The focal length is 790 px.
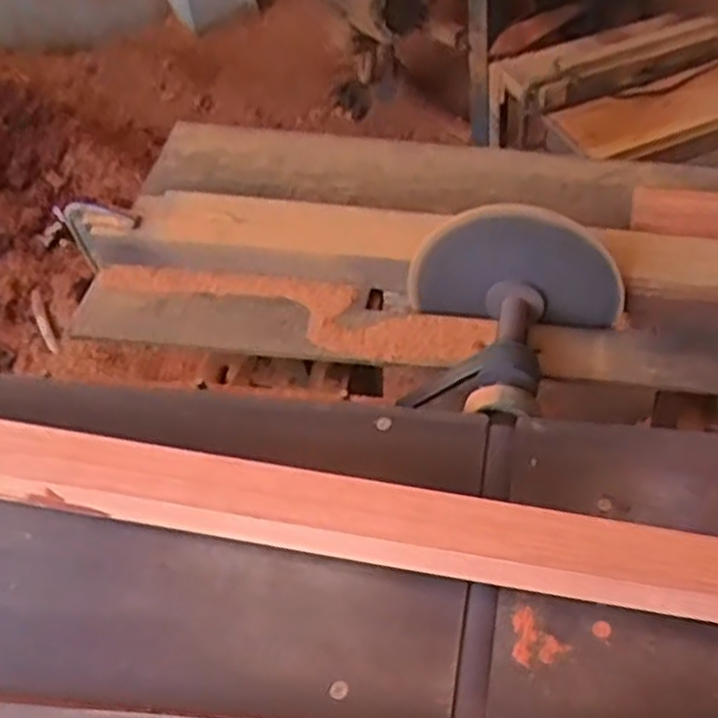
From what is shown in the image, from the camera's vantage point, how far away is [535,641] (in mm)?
597

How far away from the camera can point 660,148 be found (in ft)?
5.451

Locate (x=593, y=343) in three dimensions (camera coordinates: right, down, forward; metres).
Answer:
(0.270, -0.017, 0.892)

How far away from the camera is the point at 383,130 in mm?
2546

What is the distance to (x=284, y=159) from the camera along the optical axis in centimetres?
113.5

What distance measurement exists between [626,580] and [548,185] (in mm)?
636

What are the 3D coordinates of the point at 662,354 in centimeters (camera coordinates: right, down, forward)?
(34.1, -0.6, 85.8)

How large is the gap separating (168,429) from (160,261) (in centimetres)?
29.7

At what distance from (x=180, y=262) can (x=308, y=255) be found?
5.94 inches

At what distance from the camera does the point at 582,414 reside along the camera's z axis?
900 mm

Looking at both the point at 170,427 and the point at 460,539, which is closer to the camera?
the point at 460,539

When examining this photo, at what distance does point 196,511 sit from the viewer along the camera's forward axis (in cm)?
67.3

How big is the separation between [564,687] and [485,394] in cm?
31.2

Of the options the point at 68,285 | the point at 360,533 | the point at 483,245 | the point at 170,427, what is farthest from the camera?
the point at 68,285

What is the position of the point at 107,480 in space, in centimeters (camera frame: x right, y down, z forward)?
(-20.2, 10.8, 70.5)

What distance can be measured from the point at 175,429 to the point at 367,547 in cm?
24.5

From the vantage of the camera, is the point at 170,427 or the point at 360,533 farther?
the point at 170,427

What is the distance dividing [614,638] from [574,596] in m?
0.049

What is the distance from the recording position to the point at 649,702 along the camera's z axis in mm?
543

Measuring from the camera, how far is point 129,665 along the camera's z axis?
62.9cm

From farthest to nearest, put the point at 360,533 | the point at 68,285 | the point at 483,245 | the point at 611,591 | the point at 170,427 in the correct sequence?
the point at 68,285 → the point at 483,245 → the point at 170,427 → the point at 360,533 → the point at 611,591

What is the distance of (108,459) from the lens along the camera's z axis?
2.351ft
